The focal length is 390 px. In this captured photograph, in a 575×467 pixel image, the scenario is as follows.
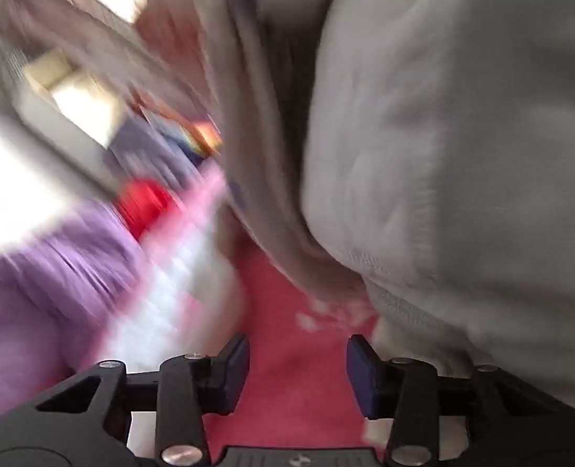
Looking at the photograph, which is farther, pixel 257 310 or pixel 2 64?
pixel 2 64

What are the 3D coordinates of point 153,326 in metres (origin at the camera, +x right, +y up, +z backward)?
(-0.170, -0.116, -0.467)

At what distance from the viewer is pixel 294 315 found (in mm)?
252

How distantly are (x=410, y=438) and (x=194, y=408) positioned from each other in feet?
0.14

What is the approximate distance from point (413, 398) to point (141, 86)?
8.213ft

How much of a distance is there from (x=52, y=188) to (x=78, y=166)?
237 millimetres

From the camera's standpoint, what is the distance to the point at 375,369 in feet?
0.33

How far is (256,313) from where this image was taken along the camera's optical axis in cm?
29.7

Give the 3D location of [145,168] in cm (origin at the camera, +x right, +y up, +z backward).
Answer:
(-58.4, 27.1, -152.6)

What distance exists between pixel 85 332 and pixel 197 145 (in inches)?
39.30

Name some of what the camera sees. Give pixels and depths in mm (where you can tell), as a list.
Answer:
- pale grey-white garment (486,132)
- purple quilt (40,294): 896 mm
- white garment (176,284)
- pink bedspread (292,305): 264 mm

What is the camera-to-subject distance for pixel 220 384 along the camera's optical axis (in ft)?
0.31

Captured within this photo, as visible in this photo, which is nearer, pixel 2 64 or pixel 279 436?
pixel 279 436

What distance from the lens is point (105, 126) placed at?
1.98 metres

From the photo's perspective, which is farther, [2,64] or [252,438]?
[2,64]

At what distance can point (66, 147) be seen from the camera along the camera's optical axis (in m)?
1.97

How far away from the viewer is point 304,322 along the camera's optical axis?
0.24 meters

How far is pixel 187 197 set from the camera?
1137mm
